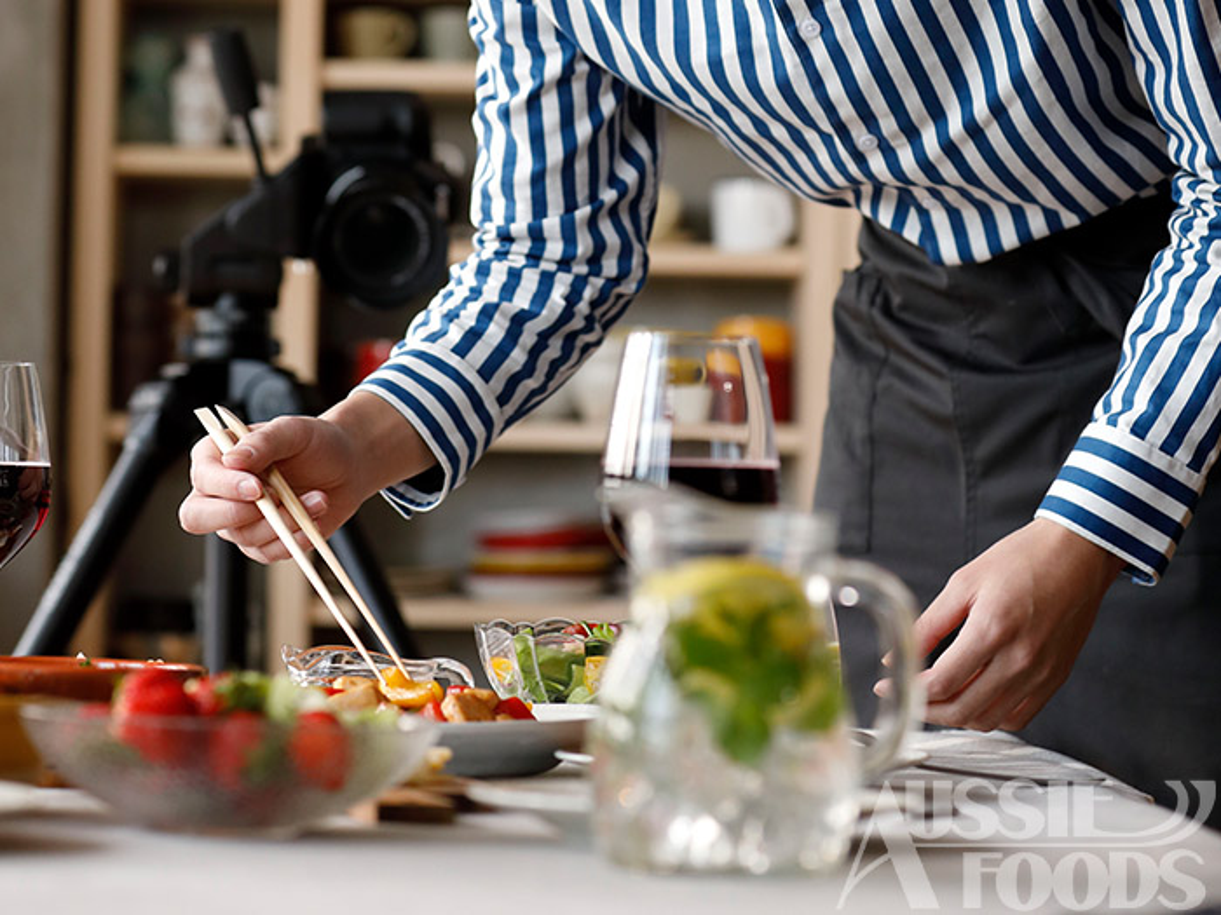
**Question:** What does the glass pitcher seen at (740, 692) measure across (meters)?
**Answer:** 0.16 m

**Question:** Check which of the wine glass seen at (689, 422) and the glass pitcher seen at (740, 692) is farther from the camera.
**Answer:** the wine glass

